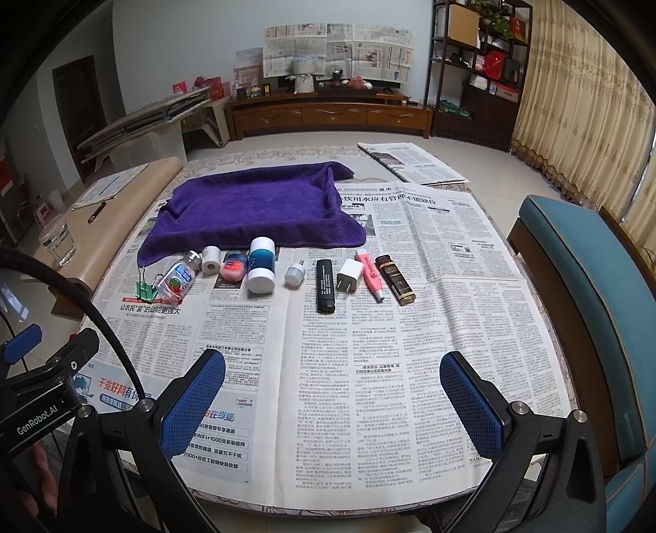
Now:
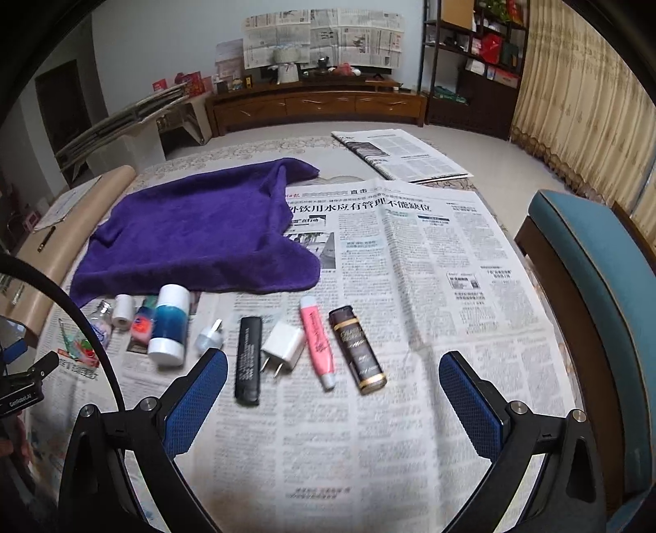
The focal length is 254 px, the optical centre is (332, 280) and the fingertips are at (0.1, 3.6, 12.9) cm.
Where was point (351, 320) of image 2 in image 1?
[390, 262]
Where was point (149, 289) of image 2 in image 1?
[232, 245]
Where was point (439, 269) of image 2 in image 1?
[443, 239]
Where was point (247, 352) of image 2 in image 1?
[325, 278]
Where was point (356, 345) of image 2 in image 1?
[395, 275]
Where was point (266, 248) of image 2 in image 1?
[332, 217]
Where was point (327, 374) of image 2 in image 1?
[379, 290]
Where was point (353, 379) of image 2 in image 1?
[394, 296]
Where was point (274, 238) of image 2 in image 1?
[337, 212]
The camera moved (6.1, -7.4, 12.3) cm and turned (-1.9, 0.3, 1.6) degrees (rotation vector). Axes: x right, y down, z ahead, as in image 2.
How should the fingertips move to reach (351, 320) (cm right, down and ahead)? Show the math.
In image 1: (390, 262)
Lens distortion: small
Without the rotation = (390, 262) rotated by (1.9, -0.3, -1.6) degrees = (388, 252)
Disparity in y = 252 - 320 = -68 px
Pixels from centre = 252 - 280 = -28 px
Depth = (focal length × move down - pixels from centre × move ahead) / disparity = (254 × (-7.4) - (-28) × 12.3) / (-68) = (-1879.6 - (-344.4)) / (-68) = -1535.2 / (-68) = 22.6 cm
Right of the camera = (x - centre x) × depth / focal length = (351 - 332) × 22.6 / 254 = 1.7 cm
Down from the camera = (y - centre y) × depth / focal length = (320 - 280) × 22.6 / 254 = 3.6 cm
Offset = (right, down, depth) - fingertips = (1.7, 3.6, 22.6) - (0.1, 3.6, 12.9) = (1.6, 0.0, 9.7) cm
Would the fingertips close on that exact spot? no
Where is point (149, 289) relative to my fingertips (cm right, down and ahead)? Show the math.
In image 1: (232, 245)
Lens distortion: too large to triangulate
Estimated depth ≈ 24.3 cm
Right of the camera ≈ -21.6 cm
Down from the camera ≈ 1.1 cm
Offset = (right, down, depth) - fingertips = (-21.6, 1.1, 24.3) - (0.1, 3.6, 12.9) = (-21.7, -2.5, 11.4) cm
Would the fingertips close on that exact spot? no
